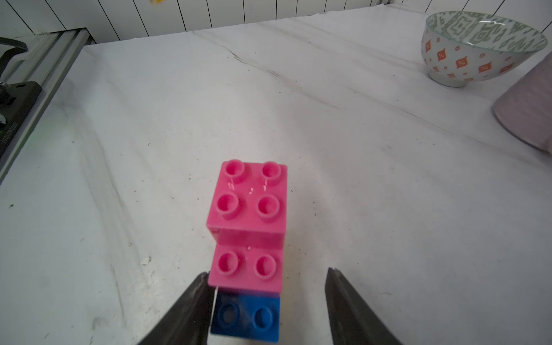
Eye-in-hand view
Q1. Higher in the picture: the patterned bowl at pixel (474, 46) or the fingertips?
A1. the patterned bowl at pixel (474, 46)

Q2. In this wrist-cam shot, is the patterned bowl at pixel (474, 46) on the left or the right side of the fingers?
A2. right

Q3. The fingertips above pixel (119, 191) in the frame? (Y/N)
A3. N

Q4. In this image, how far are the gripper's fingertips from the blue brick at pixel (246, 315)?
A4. 19 millimeters

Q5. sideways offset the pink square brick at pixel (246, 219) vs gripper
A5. 9 millimeters to the left

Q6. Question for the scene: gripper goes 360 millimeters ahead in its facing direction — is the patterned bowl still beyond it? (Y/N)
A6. N

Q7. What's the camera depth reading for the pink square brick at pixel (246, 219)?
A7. 77 millimeters

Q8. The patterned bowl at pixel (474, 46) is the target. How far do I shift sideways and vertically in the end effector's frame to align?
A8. 223 millimeters to the right, then 109 millimeters up

